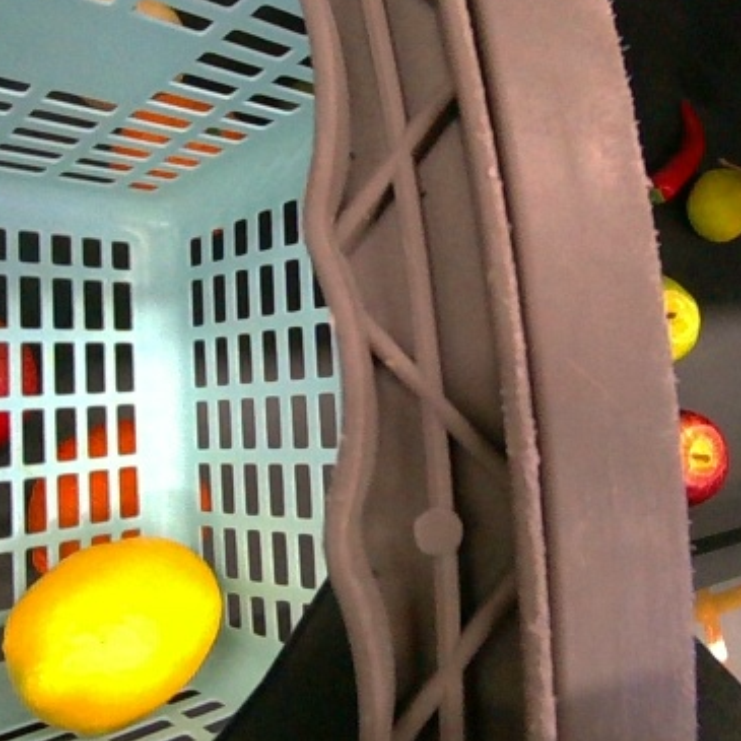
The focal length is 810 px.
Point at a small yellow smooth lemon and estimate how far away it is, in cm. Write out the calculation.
Position in the image: (114, 630)
Edge pixels: (60, 565), (167, 698)
Apparent size = √((167 - 60)² + (698 - 565)²) = 171 px
Physical size ≈ 6.2 cm
Depth = focal length · physical size / apparent size = 810 · 6.2 / 171 = 29.4 cm
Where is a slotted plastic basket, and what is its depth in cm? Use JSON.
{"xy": [86, 169], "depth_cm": 31.2}
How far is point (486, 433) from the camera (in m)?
0.070
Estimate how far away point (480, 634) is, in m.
0.066
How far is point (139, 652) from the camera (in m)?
0.281
